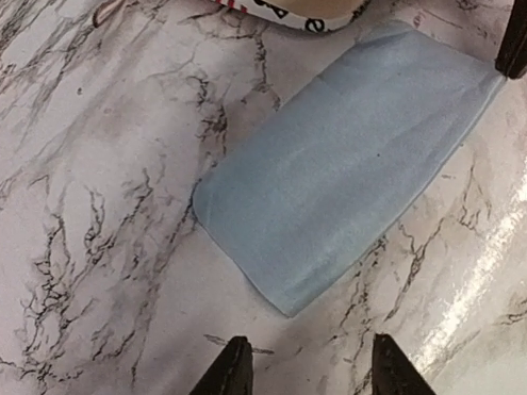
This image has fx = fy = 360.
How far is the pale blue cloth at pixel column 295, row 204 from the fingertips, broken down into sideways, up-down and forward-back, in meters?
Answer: Left 0.01 m, then up 0.01 m, then forward 0.06 m.
